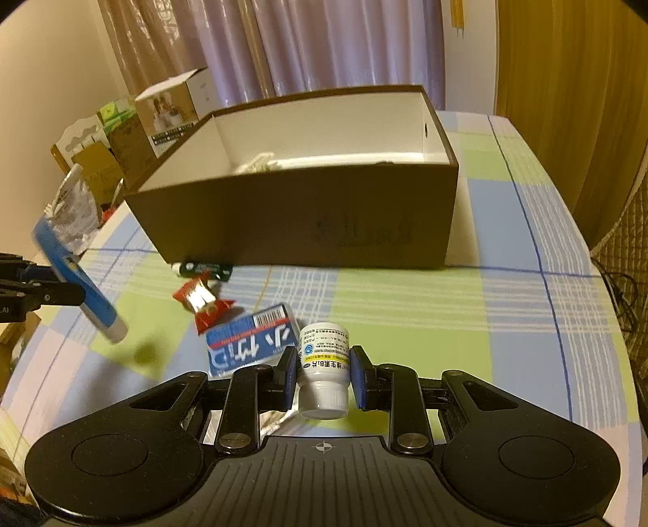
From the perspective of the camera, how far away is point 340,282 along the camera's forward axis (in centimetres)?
30.3

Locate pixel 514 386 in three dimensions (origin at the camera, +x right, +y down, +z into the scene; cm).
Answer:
(15.4, 8.6, 19.8)

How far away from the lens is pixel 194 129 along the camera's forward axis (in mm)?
393

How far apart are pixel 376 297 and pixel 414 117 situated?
0.29m

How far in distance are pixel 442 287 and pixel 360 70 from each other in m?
1.39

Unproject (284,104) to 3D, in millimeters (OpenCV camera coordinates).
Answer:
(-60, -268, 405)

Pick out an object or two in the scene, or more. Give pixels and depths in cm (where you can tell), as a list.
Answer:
- small white pill bottle (324, 371): 12.4 cm
- dark green tube (202, 268)
- red snack packet (201, 302): 28.2 cm
- bench (405, 300): 27.6 cm

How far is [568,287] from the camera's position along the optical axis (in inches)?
9.57

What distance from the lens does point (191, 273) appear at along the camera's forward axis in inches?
13.30

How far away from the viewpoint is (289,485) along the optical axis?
4.5 centimetres

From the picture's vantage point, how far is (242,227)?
289 mm

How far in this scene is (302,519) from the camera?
0.122 ft

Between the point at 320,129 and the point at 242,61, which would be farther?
the point at 242,61

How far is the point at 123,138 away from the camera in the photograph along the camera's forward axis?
3.141 feet

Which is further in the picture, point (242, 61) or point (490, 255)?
point (242, 61)

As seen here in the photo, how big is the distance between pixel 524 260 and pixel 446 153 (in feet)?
0.49

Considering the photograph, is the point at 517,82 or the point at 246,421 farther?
the point at 517,82

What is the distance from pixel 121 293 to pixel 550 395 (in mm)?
500
